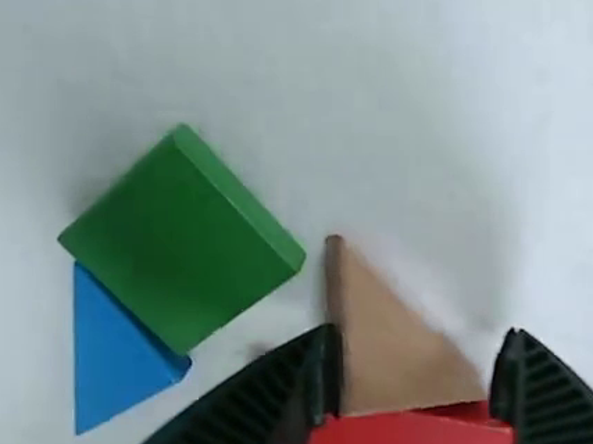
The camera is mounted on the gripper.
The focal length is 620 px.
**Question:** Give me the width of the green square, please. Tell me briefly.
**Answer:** A gripper closing on the green square needs an opening of about 3.6 cm.

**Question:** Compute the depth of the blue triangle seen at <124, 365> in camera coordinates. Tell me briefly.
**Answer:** The blue triangle seen at <124, 365> appears at a camera distance of 13.8 cm.

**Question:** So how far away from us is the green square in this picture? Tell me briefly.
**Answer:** The green square has a depth from the camera of 12.3 cm.

